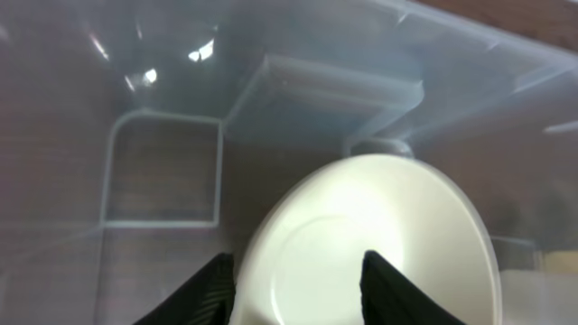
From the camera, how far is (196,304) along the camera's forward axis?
6.3 cm

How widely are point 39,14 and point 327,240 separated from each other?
0.23m

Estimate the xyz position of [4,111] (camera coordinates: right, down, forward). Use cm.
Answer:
(-16.5, -3.0, 16.7)

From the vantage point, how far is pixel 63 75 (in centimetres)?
18.1

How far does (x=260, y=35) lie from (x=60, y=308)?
220 mm

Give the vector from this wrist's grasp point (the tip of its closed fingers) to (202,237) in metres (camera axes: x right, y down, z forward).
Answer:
(-0.057, 0.016, 0.098)

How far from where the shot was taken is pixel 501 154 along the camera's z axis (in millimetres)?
321

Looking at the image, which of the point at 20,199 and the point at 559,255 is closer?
the point at 20,199

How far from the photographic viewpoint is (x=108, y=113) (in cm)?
18.7

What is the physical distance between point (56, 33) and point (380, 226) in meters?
0.24

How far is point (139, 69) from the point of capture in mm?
197

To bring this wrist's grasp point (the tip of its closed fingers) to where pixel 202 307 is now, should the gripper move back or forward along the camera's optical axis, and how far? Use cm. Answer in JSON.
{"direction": "back", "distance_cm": 2.9}

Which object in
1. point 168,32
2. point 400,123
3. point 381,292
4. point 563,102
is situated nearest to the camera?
point 381,292

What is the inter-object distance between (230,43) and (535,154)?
0.36m

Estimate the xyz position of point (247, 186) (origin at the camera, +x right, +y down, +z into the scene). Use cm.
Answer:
(-3.1, 1.7, 20.9)

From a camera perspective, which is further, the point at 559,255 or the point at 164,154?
the point at 559,255

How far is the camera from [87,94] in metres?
0.18

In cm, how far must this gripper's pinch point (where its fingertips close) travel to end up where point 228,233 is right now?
11.3

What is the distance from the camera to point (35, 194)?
0.546 ft

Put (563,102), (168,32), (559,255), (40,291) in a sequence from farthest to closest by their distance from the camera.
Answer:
(563,102) → (559,255) → (168,32) → (40,291)

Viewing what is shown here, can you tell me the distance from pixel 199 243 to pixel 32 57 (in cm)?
15.2

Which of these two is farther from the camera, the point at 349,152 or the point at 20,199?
the point at 349,152

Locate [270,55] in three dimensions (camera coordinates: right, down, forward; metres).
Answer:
(-0.016, -0.084, 0.229)

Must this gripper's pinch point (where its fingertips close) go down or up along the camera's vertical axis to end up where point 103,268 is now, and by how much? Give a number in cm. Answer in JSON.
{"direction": "down", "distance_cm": 2.9}

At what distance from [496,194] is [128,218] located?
13.46 inches

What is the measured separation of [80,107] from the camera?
181 millimetres

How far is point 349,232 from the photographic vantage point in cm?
20.0
